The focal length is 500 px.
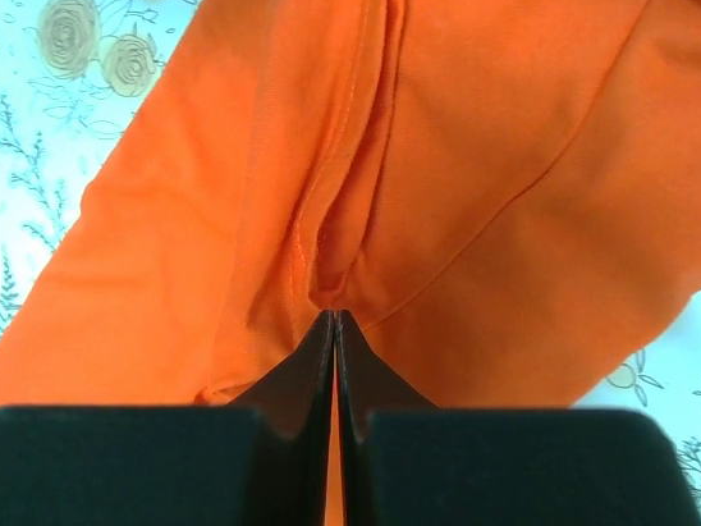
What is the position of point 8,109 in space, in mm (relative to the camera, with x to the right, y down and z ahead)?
(-169, -76, 241)

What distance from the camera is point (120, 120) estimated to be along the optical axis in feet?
0.715

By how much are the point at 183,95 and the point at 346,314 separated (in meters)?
0.119

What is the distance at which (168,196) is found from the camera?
0.204 m

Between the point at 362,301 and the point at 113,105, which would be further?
the point at 113,105

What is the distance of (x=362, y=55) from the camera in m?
0.158

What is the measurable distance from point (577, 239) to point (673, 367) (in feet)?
0.169

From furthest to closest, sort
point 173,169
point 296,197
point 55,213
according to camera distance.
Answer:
point 55,213
point 173,169
point 296,197

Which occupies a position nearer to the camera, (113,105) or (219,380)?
(219,380)

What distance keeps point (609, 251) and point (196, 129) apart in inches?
6.03

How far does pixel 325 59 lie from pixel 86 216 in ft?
0.428

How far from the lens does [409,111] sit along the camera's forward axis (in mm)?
160

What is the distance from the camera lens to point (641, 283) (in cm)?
14.4

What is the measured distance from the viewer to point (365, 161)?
165 mm

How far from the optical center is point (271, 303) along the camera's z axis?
0.572 ft

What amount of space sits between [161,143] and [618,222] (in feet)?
0.552

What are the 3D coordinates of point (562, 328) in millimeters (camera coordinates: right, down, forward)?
(63, 19, 151)

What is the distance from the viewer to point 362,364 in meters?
0.100

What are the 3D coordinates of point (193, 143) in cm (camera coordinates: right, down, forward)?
(-6.2, -4.7, 19.8)

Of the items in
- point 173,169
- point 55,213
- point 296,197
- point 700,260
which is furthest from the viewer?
point 55,213

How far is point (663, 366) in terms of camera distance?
0.511 feet

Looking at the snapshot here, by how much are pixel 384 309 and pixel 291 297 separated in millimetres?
33

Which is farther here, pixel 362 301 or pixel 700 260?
pixel 362 301
